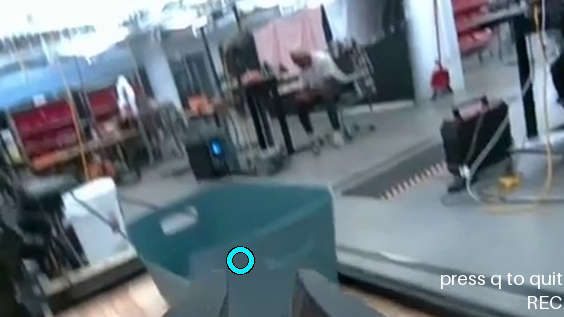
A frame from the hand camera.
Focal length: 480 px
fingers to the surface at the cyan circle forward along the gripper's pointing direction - 32.5 centimetres
